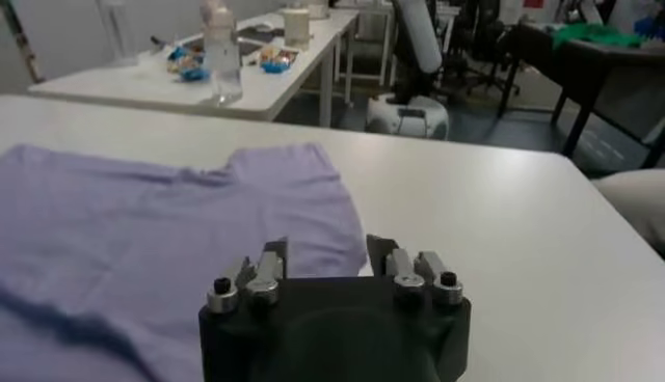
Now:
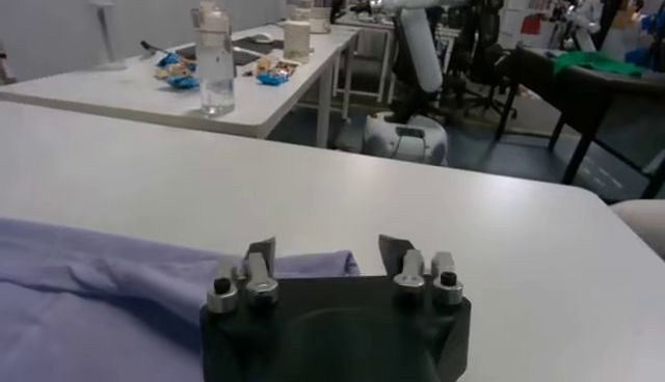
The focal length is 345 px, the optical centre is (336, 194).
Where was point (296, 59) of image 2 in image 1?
[297, 46]
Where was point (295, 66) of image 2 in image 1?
[296, 54]
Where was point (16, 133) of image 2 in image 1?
[56, 126]
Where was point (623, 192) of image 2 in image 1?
[624, 163]
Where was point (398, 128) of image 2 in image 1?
[399, 109]
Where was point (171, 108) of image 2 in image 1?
[186, 98]
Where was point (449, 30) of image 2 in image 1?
[449, 8]
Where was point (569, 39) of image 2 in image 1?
[575, 11]
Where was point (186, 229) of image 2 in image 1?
[210, 198]
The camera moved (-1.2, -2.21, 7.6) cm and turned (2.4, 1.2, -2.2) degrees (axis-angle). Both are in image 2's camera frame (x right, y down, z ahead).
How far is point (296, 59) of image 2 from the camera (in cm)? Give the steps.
In image 1: (297, 46)
Lens distortion: small
Corrected for the turn = (297, 46) rotated by (-2.4, -1.2, 2.2) degrees = (296, 61)
Parallax in y = 61 - 59 = 2 px, too small to triangulate
Depth: about 124.7 cm
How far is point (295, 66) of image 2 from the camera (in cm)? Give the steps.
In image 1: (296, 54)
Lens distortion: small
Corrected for the turn = (296, 54) rotated by (-2.4, -1.2, 2.2) degrees = (294, 69)
Parallax in y = 69 - 66 = 3 px, too small to triangulate
Depth: about 116.3 cm
